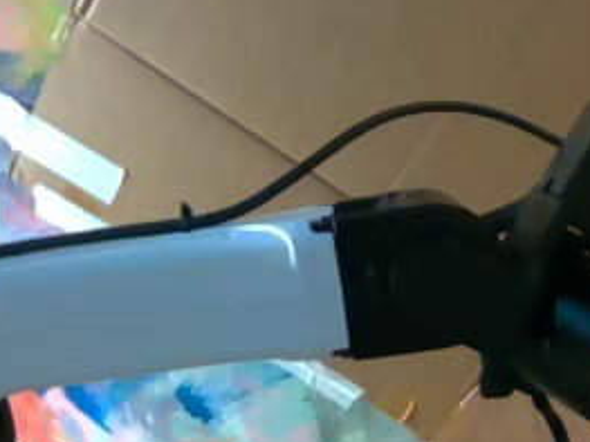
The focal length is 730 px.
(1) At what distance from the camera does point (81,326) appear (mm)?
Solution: Looks like 279 mm.
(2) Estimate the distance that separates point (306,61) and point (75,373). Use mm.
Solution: The distance is about 551 mm.
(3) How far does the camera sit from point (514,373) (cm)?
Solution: Around 28.6 cm.
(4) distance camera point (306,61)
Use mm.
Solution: Depth: 778 mm.
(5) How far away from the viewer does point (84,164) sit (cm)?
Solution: Its depth is about 89.4 cm.
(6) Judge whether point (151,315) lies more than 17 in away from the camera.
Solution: no
